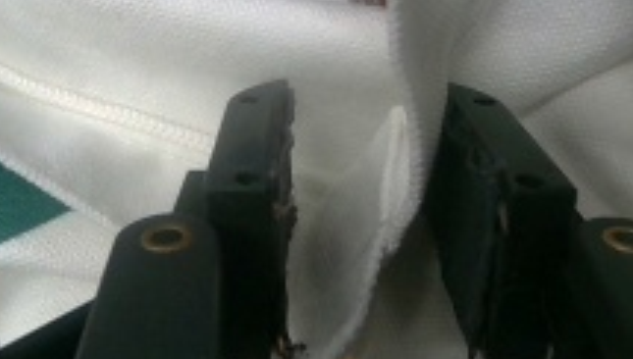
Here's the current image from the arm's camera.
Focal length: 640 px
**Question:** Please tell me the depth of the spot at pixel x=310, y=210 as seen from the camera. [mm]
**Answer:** 103

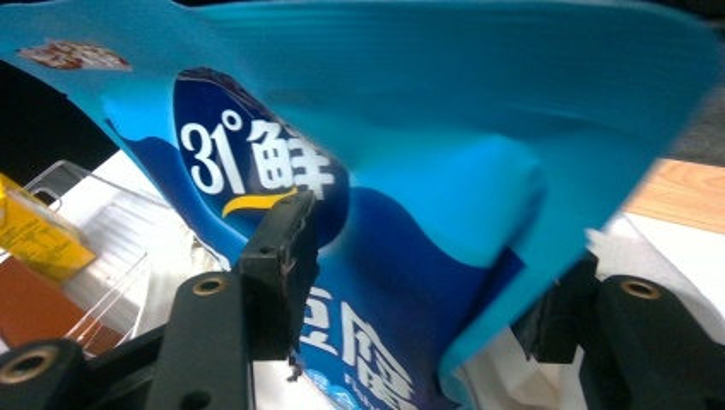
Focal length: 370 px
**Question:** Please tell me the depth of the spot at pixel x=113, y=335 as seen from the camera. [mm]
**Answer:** 284

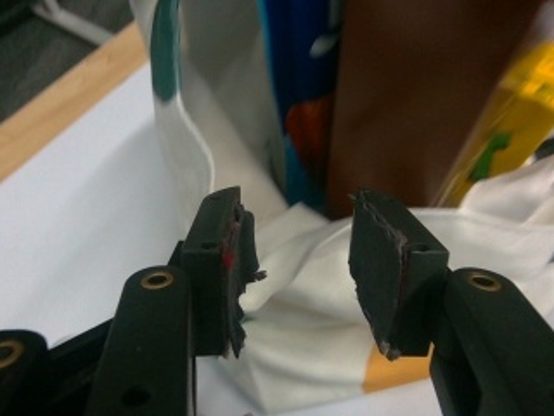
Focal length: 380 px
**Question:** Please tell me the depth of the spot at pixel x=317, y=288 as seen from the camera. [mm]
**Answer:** 148

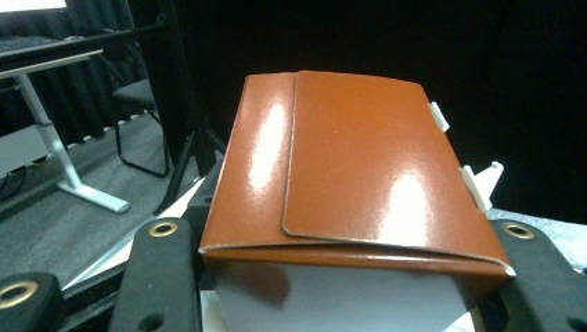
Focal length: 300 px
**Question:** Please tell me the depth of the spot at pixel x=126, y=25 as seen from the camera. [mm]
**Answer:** 2086

